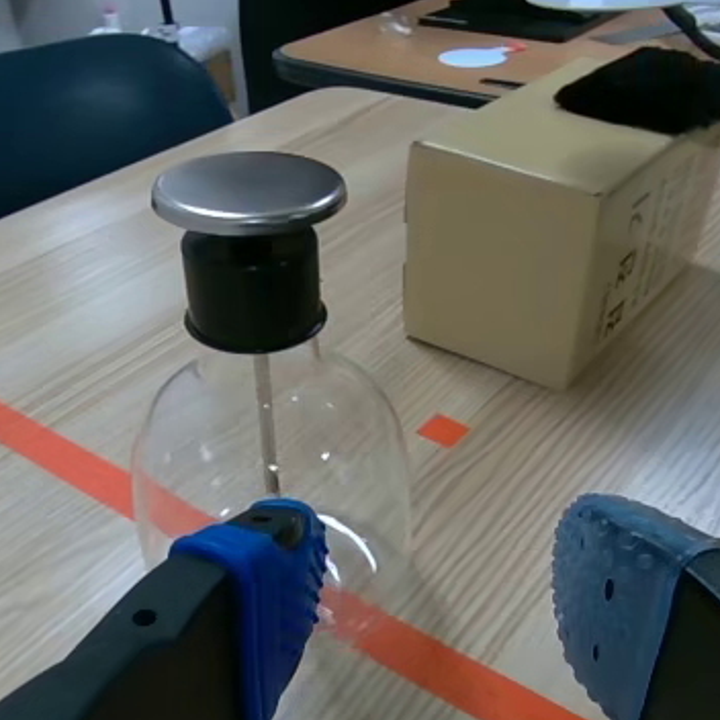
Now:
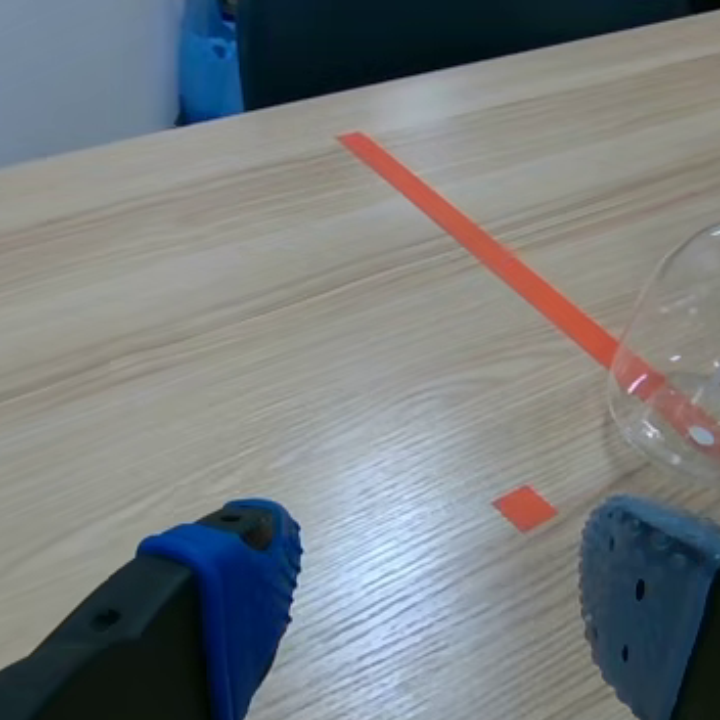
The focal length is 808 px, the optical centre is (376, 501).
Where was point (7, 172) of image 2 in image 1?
out of view
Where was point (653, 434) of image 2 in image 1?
hidden
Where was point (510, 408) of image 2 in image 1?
[49, 636]
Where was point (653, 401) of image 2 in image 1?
hidden
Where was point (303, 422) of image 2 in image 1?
out of view
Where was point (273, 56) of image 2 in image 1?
out of view
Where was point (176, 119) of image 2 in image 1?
out of view
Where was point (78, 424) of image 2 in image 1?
out of view
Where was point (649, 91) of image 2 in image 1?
hidden
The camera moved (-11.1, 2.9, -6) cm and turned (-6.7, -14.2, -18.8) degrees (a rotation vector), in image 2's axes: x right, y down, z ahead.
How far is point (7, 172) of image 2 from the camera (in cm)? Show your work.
Match in image 1: out of view, so can't triangulate
Estimated depth ≈ 50.2 cm
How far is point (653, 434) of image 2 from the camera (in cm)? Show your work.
Match in image 1: hidden, so can't triangulate
Estimated depth ≈ 33.8 cm
